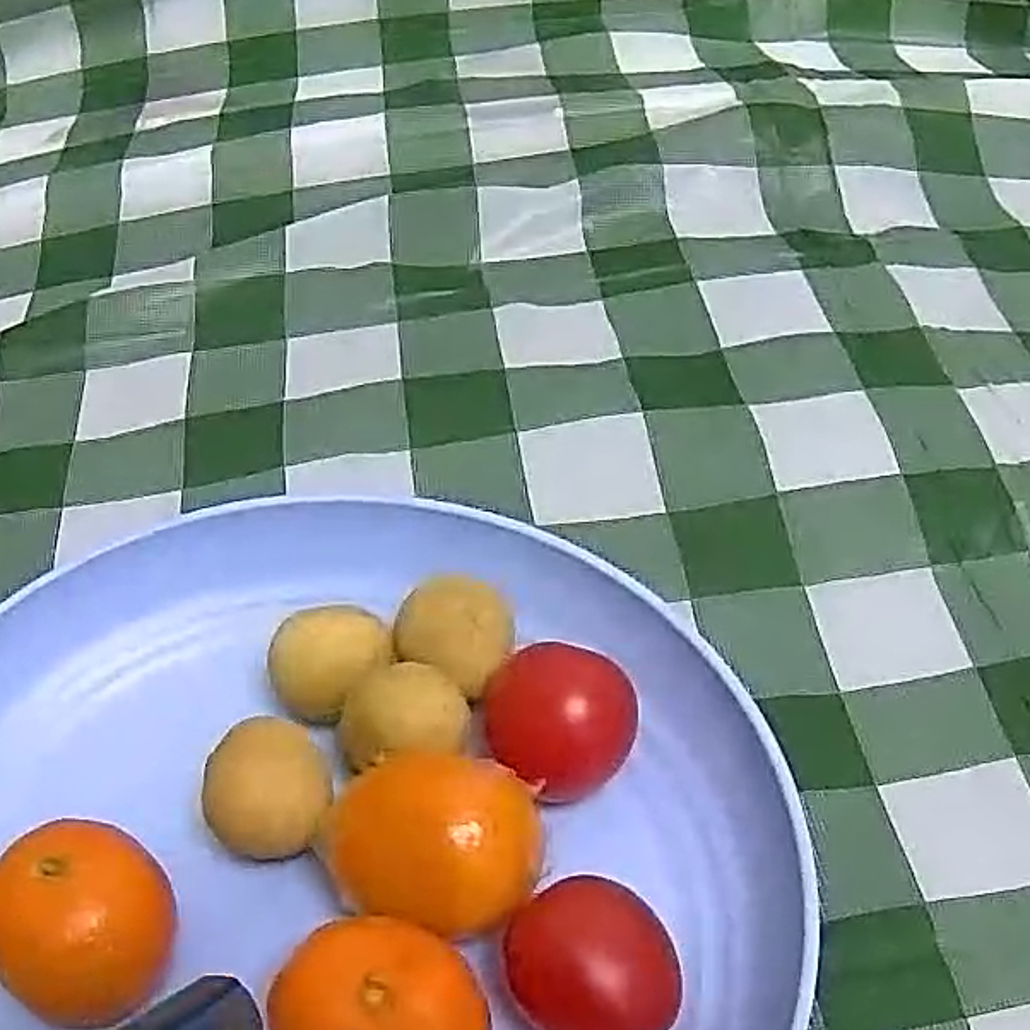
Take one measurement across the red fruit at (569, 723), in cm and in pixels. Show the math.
Actual size ≈ 3.0 cm
Edge pixels: (502, 665), (619, 766)
Size in the image = √((619 − 502)² + (766 − 665)²) = 155 px
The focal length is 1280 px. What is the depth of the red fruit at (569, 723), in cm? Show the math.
Distance = focal length × actual size ÷ size in the image = 1280 × 3.0 ÷ 155 = 24.8 cm
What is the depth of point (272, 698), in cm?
27.0
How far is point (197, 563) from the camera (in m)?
0.275
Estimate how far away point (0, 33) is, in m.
0.405
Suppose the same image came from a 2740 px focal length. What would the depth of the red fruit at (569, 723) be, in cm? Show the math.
Distance = focal length × actual size ÷ size in the image = 2740 × 3.0 ÷ 155 = 53.0 cm
